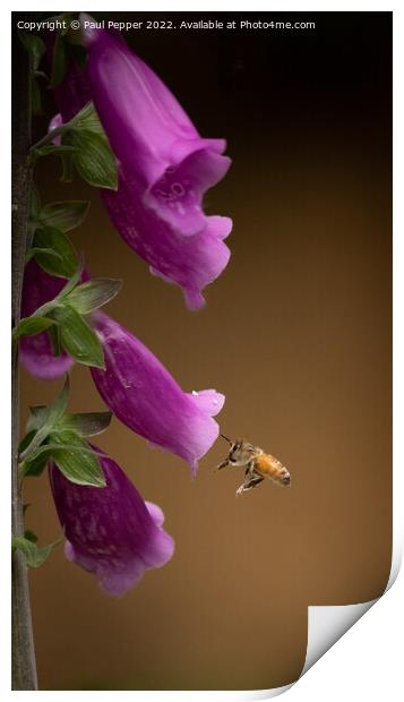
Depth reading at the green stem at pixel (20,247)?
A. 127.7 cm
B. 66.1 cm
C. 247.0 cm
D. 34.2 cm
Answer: D. 34.2 cm
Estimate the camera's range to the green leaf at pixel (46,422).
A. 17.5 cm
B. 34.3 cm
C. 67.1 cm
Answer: B. 34.3 cm
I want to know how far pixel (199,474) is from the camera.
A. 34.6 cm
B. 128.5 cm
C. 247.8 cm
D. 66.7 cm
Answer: A. 34.6 cm
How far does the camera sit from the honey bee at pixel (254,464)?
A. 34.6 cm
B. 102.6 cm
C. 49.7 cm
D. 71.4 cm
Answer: A. 34.6 cm
